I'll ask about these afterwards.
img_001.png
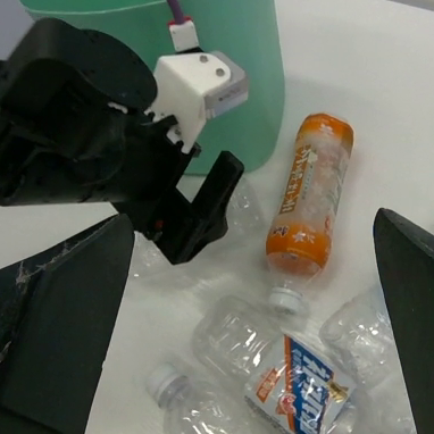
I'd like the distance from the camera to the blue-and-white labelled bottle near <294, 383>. About 34.6 cm.
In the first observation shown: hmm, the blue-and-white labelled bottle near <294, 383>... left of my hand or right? Right.
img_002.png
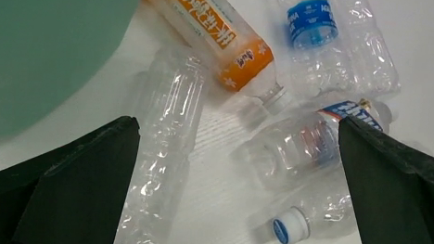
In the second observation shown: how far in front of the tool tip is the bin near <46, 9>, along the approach About 4.5 cm.
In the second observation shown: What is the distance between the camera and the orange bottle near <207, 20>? About 37.1 cm.
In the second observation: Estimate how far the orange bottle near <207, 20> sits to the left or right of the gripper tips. Left 3.8 cm.
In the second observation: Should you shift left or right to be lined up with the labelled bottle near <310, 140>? Right.
